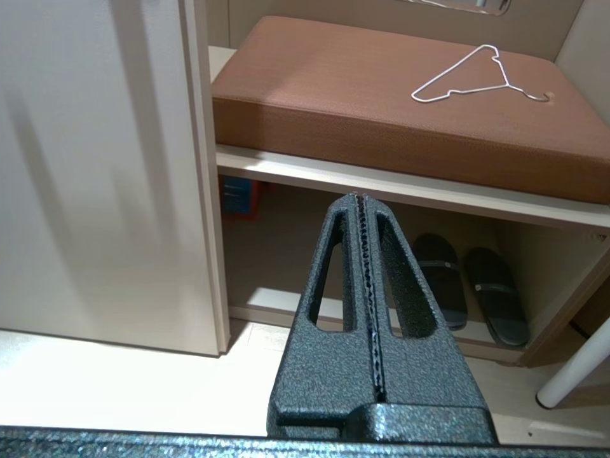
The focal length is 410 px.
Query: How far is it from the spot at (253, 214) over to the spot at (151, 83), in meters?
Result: 0.622 meters
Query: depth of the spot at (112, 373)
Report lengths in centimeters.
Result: 82.0 centimeters
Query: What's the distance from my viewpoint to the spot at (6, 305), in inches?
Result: 31.9 inches
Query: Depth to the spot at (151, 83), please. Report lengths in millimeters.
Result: 480 millimeters
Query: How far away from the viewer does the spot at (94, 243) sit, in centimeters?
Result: 66.9 centimeters
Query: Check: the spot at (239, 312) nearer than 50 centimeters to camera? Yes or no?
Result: no
